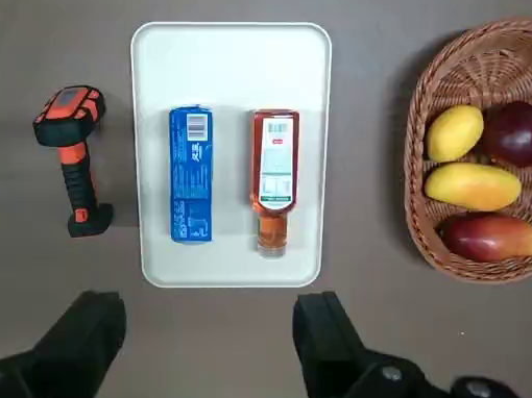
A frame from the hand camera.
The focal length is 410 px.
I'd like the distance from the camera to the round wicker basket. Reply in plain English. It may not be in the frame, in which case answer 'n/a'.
As far as I can tell, the round wicker basket is 50.7 centimeters from the camera.
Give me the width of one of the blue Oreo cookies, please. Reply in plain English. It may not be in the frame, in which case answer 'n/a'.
One of the blue Oreo cookies is approximately 5.2 centimeters in width.
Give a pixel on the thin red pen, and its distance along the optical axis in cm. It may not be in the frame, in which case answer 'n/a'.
n/a
